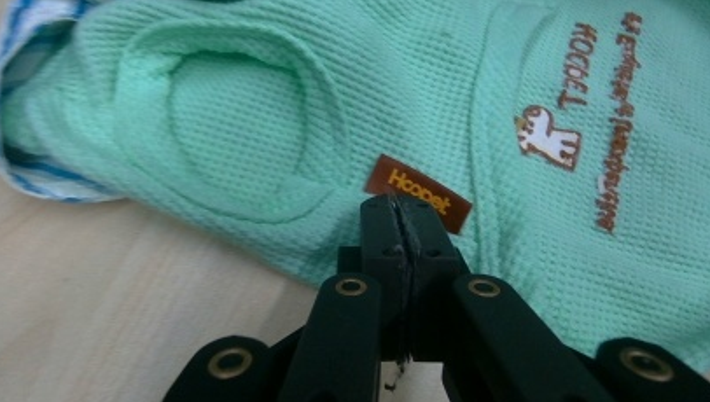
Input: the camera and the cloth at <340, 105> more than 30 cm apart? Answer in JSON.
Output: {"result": false}
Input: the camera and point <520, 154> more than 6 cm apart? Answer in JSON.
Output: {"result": true}
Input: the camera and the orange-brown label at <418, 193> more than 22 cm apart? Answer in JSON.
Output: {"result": false}
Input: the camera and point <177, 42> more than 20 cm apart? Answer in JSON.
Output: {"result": false}
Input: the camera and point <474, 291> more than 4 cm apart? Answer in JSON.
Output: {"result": true}
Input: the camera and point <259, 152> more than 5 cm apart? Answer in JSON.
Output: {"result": true}
